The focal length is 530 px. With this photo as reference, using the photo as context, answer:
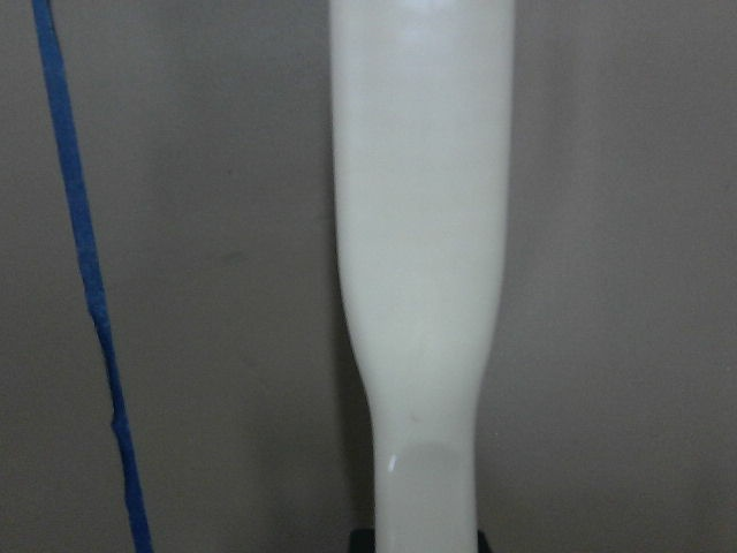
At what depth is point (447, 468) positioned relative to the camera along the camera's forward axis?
13.9cm

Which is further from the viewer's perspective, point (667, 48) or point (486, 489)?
point (486, 489)

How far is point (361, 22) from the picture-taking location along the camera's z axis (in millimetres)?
129

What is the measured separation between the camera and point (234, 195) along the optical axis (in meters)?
0.254

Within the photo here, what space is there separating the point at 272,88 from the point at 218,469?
0.667 ft

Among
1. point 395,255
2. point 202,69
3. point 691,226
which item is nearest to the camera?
point 395,255

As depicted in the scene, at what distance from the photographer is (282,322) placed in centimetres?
27.2

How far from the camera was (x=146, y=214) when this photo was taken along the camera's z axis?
256mm

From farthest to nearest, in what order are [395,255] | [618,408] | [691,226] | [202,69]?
1. [618,408]
2. [691,226]
3. [202,69]
4. [395,255]

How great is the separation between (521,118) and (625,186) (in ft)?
0.204

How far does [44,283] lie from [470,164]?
0.232 m

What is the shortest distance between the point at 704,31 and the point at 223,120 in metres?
0.222

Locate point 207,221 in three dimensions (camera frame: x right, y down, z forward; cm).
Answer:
(-7.8, -2.6, 25.7)

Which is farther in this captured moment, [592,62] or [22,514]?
[22,514]

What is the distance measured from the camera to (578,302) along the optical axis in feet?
0.895

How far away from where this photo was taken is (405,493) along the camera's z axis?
139 millimetres

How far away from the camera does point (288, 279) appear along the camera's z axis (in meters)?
0.266

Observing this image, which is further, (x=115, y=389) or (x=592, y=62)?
(x=115, y=389)

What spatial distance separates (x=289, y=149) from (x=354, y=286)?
0.132 meters

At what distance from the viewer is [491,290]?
13.8 centimetres

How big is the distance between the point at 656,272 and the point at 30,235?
1.018ft

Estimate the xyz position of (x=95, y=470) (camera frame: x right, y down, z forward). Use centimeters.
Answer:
(-15.2, 10.8, 29.3)

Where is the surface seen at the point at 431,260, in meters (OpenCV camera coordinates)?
(0.015, -0.003, 0.130)
